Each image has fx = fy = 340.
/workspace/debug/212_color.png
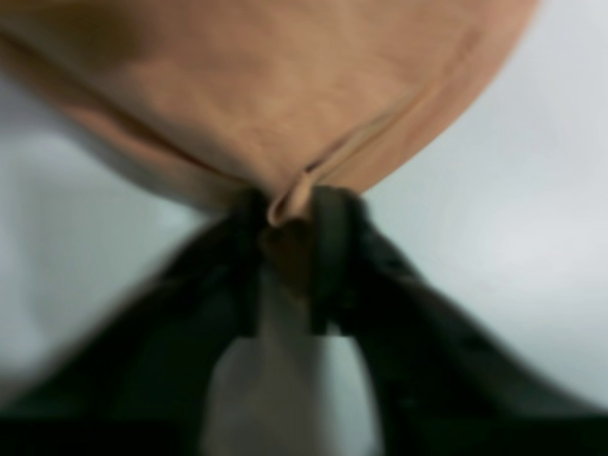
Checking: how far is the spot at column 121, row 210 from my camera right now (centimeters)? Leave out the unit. 10.8
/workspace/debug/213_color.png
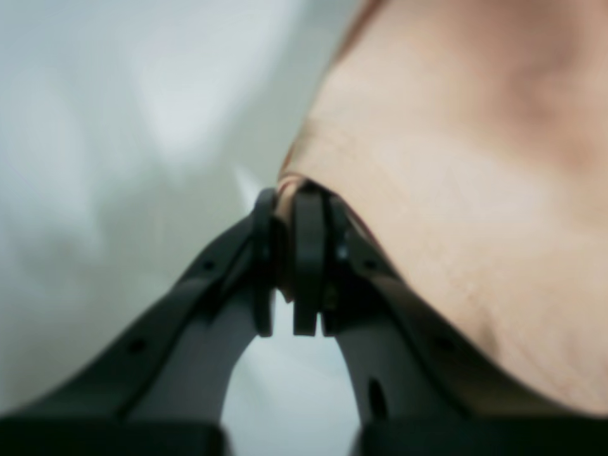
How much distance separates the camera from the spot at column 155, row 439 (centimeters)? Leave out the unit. 3.8
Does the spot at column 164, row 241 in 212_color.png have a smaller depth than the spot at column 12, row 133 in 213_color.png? Yes
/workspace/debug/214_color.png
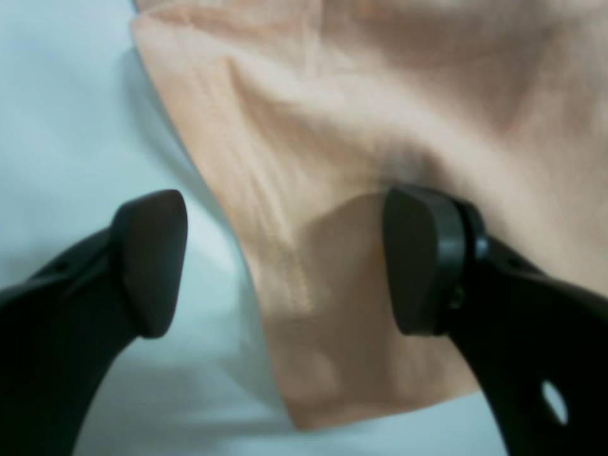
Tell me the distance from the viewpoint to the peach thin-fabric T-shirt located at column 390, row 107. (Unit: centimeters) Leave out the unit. 12.0
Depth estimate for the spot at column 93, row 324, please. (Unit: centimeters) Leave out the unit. 7.2
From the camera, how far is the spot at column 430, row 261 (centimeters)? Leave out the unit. 7.7
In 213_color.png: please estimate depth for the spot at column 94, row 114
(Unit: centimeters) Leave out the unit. 25.7
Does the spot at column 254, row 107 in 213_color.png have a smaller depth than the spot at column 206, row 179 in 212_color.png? No
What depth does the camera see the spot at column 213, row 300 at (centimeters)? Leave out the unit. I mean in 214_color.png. 14.9
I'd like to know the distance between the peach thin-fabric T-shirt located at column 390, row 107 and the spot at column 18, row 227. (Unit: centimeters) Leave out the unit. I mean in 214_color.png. 19.5
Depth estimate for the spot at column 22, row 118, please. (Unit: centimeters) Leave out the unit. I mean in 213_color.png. 27.2
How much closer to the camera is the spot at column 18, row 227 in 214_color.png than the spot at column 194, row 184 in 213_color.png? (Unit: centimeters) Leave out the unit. 4.7
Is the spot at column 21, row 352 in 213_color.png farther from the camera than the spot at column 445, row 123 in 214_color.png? Yes
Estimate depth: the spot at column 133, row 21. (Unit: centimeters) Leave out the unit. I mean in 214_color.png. 13.1
